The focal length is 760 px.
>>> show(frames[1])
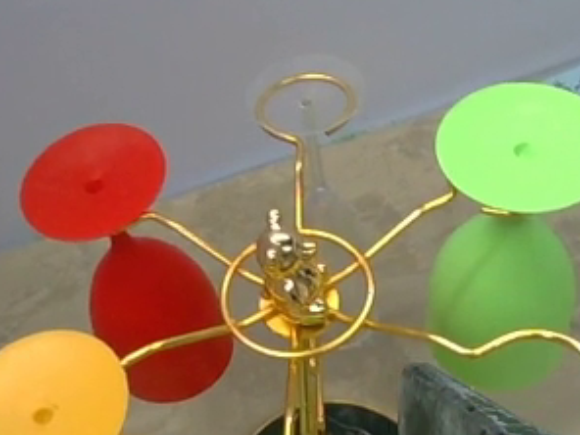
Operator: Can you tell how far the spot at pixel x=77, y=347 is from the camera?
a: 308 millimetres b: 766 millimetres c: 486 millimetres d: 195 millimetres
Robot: a
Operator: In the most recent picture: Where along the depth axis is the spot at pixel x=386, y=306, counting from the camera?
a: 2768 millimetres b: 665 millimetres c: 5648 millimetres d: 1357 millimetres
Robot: b
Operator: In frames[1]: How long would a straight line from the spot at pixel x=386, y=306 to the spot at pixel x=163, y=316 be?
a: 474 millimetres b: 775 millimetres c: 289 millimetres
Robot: c
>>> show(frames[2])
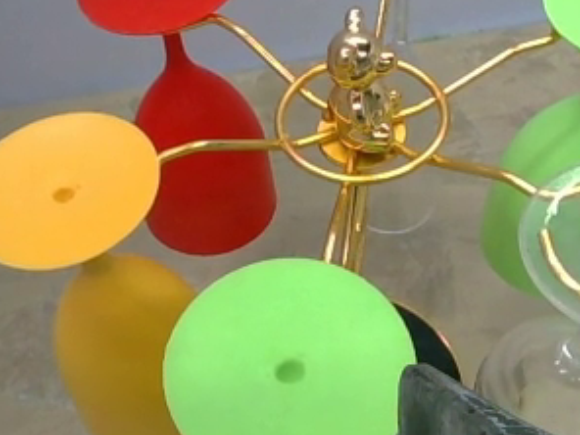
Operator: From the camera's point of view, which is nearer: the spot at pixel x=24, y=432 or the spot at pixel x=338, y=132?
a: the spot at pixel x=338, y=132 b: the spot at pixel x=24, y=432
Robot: a
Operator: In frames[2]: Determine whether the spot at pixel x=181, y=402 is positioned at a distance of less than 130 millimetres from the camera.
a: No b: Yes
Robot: a
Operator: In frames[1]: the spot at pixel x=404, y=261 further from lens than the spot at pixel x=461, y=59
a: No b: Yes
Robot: a
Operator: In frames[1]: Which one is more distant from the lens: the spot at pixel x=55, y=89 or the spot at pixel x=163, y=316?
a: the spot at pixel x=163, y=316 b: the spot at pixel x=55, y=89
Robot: b
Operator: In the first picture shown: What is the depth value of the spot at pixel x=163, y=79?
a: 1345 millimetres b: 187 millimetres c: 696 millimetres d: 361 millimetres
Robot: c
